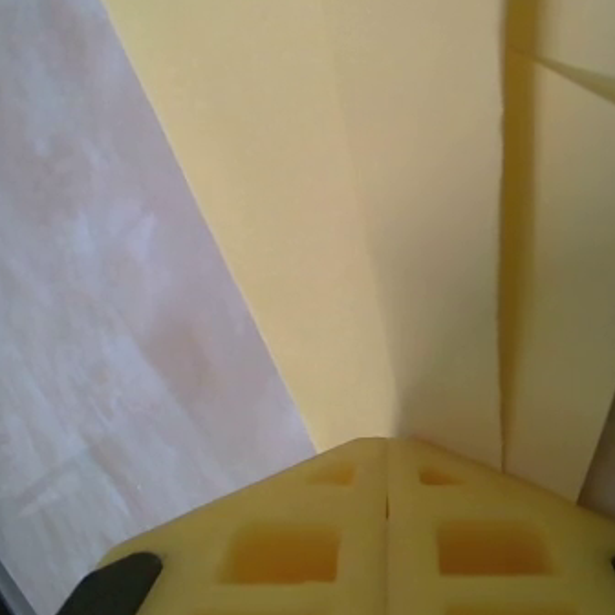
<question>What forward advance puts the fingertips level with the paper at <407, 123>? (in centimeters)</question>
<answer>Still 0.7 centimeters.</answer>
